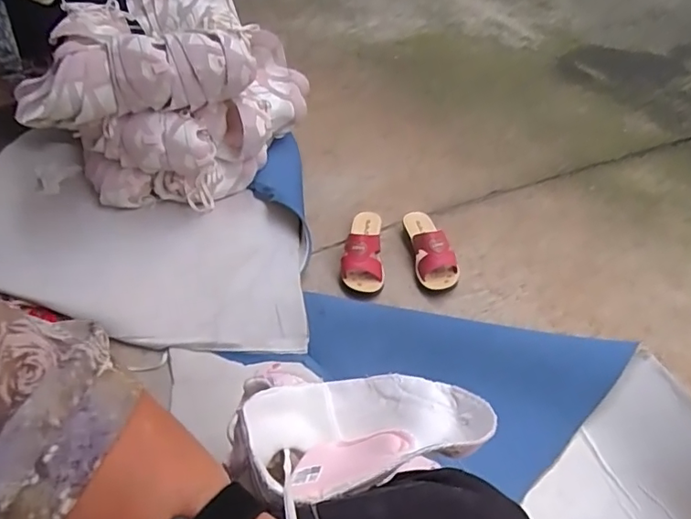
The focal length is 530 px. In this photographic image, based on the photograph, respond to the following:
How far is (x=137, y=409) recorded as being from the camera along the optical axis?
0.268 meters

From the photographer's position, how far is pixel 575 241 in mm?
1126

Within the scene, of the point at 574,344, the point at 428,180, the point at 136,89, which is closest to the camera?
the point at 574,344

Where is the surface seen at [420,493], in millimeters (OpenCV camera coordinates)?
(49, 151, 344)

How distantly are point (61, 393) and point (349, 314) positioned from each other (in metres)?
0.755

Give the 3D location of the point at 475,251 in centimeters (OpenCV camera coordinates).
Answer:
(28.1, -1.8, 114.0)

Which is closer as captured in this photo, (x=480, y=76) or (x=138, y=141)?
(x=138, y=141)

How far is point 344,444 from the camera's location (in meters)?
0.497

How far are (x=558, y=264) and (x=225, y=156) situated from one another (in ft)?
2.475

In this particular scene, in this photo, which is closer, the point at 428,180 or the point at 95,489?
the point at 95,489

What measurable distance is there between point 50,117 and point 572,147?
4.068 feet

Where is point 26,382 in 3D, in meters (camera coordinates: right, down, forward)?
(-0.144, 0.055, 0.247)

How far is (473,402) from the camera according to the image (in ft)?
1.496

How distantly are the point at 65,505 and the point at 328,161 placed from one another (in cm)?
118.0

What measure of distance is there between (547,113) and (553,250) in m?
0.606

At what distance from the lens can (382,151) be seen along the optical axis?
1404 mm

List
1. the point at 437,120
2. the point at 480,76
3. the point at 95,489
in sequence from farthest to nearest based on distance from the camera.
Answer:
the point at 480,76
the point at 437,120
the point at 95,489

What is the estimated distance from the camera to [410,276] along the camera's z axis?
1.086 meters

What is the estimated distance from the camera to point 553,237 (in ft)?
3.745

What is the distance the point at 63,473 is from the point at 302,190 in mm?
1082

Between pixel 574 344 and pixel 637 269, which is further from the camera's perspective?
pixel 637 269

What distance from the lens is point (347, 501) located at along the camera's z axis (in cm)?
35.4

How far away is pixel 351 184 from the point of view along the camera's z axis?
1.318 meters
